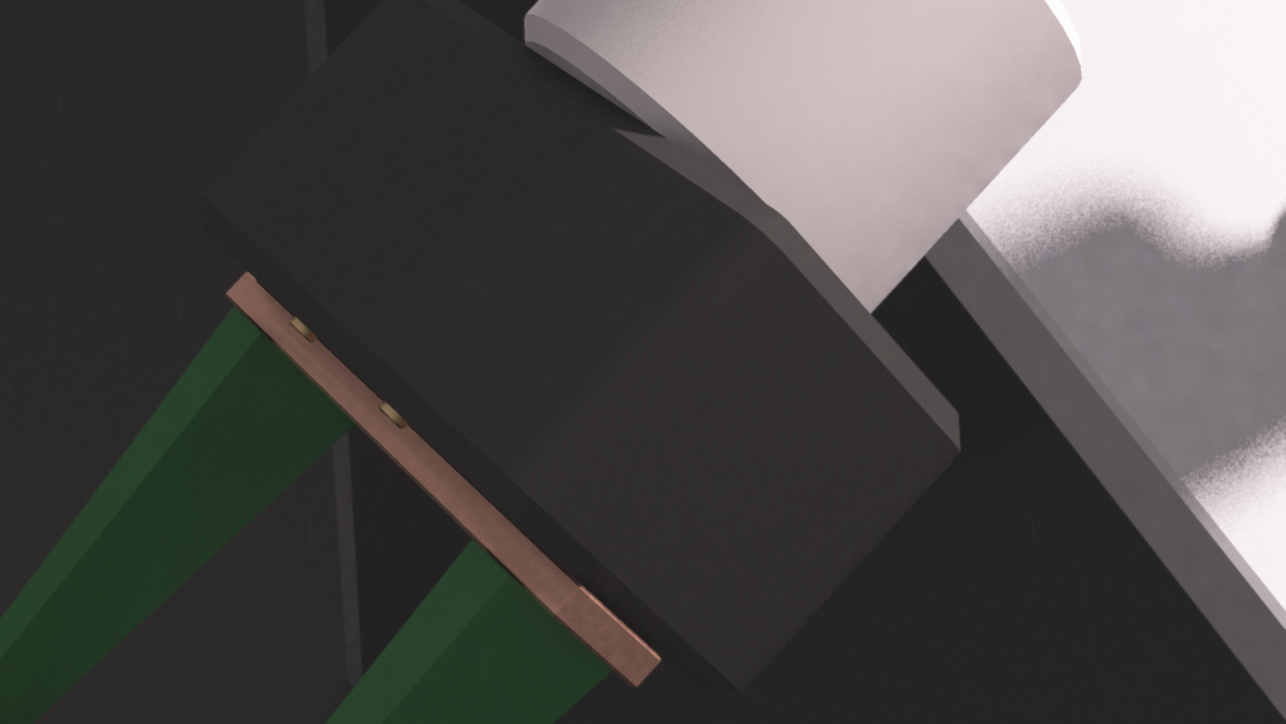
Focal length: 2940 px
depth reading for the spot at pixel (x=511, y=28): 1211 millimetres
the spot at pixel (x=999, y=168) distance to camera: 463 millimetres
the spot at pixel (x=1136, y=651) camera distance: 1605 millimetres
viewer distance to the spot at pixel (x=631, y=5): 440 millimetres
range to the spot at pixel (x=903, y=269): 460 millimetres
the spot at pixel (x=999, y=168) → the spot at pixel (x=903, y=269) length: 23 millimetres
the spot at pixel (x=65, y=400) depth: 1676 millimetres
